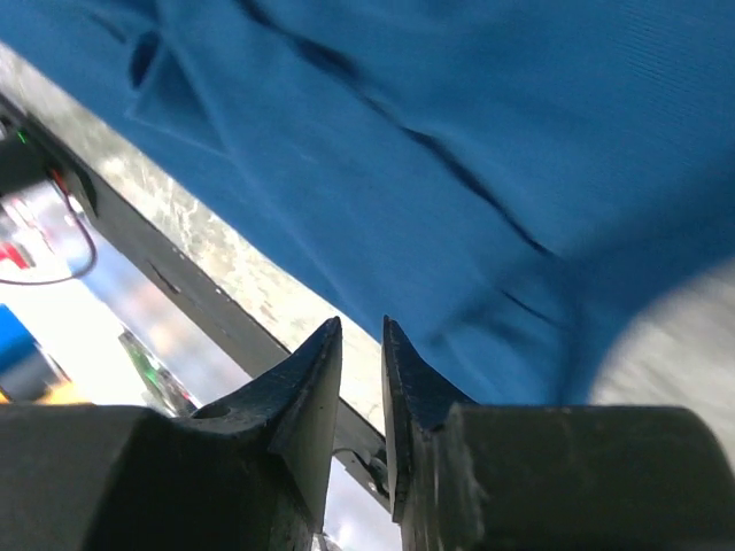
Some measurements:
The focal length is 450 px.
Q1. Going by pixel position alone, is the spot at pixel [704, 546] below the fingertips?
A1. Yes

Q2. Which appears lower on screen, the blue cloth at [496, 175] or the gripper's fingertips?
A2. The gripper's fingertips

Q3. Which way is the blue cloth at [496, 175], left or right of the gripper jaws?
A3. Right

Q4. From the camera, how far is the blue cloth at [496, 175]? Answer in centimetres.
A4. Roughly 13.9 centimetres

